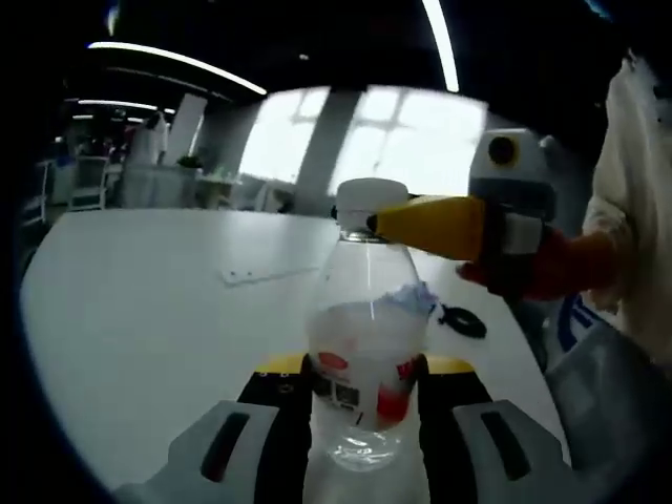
In this picture, how far from the camera is pixel (189, 292)? No need to be exact.
254 mm
What's the range from the camera to pixel (280, 275)? No need to be exact.
423 mm
What's farther from the viewpoint: pixel (403, 290) or pixel (342, 159)?
pixel (342, 159)
Need depth of pixel (225, 164) from the camera. No need to be exact.
3848 mm
What depth would a depth sensor at the camera report for pixel (232, 330)? No need to be exact.
229 mm
For this image, is pixel (289, 117) less than 1800 mm away from the camera?
nope
